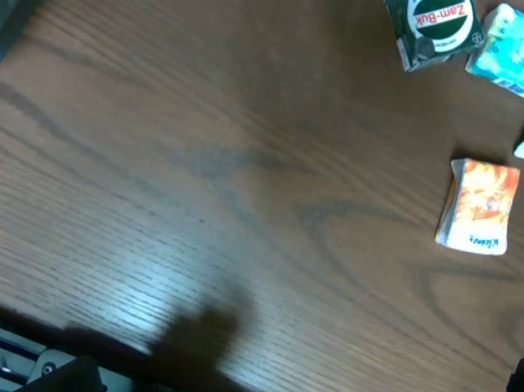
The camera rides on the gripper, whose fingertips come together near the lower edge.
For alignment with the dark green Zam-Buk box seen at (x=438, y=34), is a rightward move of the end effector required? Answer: yes
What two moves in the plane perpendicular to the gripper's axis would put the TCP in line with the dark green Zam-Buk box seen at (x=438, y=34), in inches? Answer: 4.2 in right, 2.7 in up
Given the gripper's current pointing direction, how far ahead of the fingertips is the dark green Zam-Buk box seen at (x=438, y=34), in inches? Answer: 11.6 in
